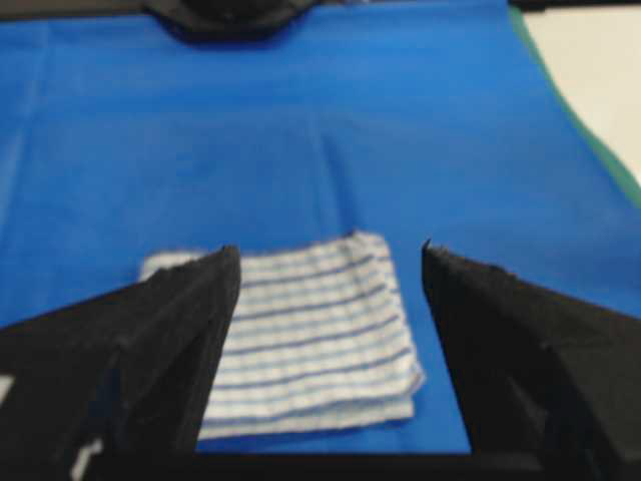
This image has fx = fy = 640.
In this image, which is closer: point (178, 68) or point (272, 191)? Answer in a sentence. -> Of point (178, 68) and point (272, 191), the one in front from the camera's view is point (272, 191).
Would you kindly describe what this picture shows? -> The picture shows a gripper's two dark fingers reaching in from the lower corners over a blue surface, with a folded white and grey striped cloth lying between them.
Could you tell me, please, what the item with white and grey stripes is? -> A folded cloth, likely a towel
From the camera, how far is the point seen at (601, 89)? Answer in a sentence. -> Along the camera's viewing axis, the point seen at (601, 89) is 64.3 centimetres out.
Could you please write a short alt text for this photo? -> A folded striped cloth lies on a blue surface between two dark gripper fingers.
